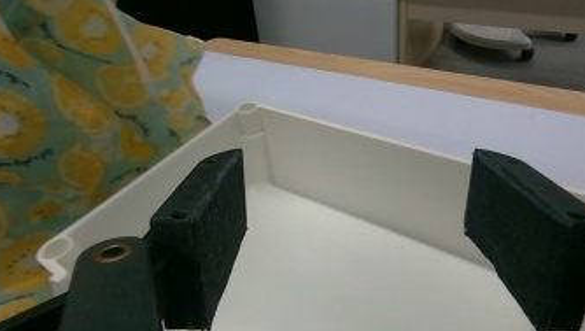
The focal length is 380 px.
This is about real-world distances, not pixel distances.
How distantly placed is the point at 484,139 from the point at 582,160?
8.8cm

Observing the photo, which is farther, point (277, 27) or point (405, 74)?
point (277, 27)

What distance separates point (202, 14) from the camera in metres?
1.469

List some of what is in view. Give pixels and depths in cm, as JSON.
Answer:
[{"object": "tray floor", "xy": [347, 291], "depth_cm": 27.0}]

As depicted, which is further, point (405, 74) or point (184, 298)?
point (405, 74)

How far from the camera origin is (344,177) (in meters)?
0.313

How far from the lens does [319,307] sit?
0.868ft

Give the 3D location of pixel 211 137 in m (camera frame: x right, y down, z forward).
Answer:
(-0.065, -0.023, 0.315)

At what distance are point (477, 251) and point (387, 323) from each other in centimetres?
8.3

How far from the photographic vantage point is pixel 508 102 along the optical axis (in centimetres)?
44.5

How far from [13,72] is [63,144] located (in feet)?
0.172

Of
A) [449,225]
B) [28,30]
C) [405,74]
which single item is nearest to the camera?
[28,30]

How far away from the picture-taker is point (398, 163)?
274 mm

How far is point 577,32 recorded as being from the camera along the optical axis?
115.7 centimetres

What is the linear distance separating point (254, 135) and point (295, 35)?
1570 millimetres

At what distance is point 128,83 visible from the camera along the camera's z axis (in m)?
0.271

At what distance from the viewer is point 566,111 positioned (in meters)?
0.415

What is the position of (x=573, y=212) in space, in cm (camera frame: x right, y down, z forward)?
(5.1, 0.9, 6.5)
